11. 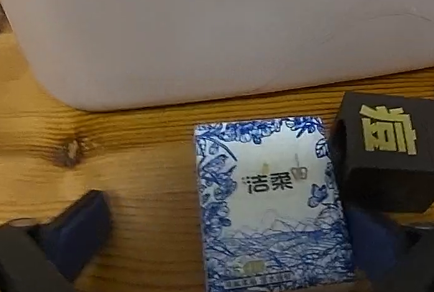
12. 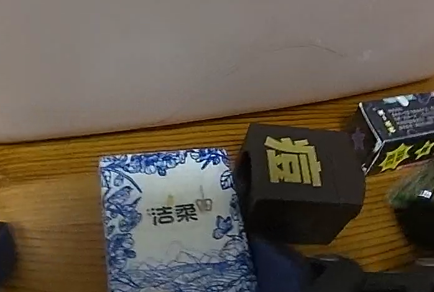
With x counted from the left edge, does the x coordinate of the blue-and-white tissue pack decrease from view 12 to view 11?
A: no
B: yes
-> A
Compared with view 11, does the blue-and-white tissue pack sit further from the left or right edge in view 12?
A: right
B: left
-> A
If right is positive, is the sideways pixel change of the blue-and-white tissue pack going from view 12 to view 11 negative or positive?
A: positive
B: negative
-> A
